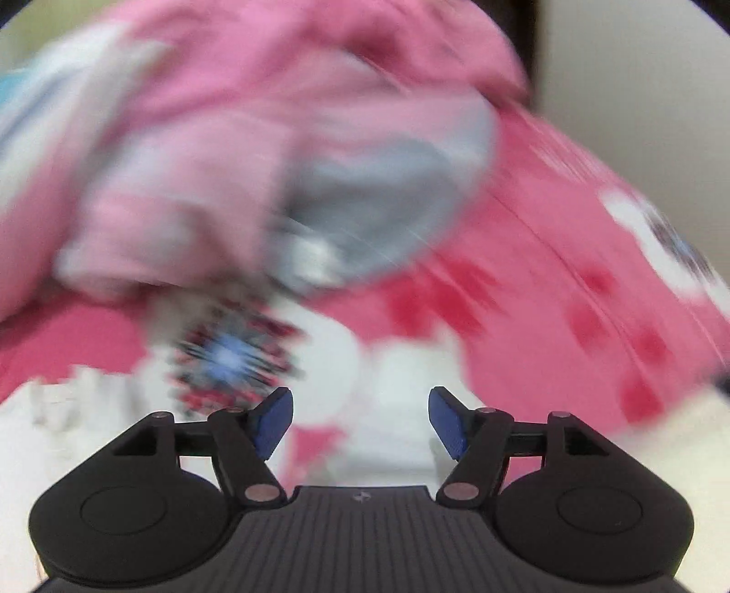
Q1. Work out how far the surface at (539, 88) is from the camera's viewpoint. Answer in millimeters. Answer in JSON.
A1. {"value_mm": 1199}

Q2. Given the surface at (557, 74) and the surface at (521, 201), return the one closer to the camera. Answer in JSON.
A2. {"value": "surface at (521, 201)"}

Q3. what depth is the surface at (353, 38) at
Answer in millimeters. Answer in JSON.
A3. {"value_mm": 404}

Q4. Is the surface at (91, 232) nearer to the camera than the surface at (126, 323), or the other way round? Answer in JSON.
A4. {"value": "surface at (91, 232)"}

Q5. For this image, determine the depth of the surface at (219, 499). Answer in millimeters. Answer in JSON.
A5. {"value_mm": 53}

